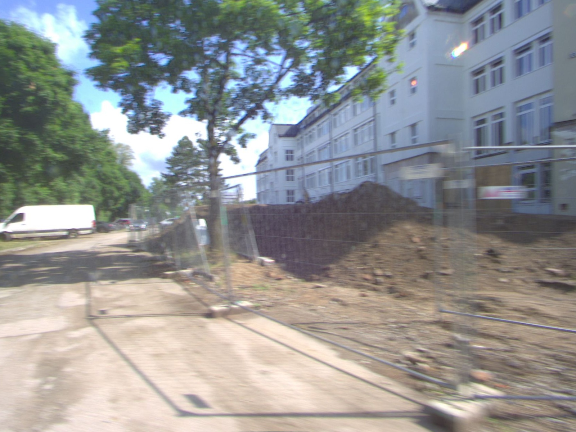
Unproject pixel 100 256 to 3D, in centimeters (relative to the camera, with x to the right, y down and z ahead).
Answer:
(-711, 147, 1308)

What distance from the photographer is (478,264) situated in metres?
7.38

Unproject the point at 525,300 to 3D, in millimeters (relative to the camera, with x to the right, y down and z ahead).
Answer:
(3841, 1307, 5876)

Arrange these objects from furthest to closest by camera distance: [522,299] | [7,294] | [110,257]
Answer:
[110,257] → [7,294] → [522,299]

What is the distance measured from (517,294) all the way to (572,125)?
1570 cm

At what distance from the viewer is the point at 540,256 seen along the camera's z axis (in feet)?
27.6

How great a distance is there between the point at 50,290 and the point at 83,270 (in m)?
2.67

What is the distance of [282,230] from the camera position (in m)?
11.7

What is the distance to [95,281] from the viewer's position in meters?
8.11

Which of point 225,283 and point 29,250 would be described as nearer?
point 225,283

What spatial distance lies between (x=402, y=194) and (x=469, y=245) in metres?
25.4

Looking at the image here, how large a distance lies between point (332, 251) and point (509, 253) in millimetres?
4060

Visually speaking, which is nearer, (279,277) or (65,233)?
(279,277)

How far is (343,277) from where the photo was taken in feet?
24.6

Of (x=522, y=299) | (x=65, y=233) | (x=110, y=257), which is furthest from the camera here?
(x=65, y=233)

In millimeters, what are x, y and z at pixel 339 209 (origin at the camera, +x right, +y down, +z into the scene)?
(1412, -167, 9814)

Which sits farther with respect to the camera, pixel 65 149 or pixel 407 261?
pixel 65 149

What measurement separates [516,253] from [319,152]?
54.4 meters

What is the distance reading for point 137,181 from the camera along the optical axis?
76000mm

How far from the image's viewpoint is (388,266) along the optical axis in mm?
7564

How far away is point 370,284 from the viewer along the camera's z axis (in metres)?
7.05

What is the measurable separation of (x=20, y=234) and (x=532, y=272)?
30.9m

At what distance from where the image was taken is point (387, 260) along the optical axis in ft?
25.5
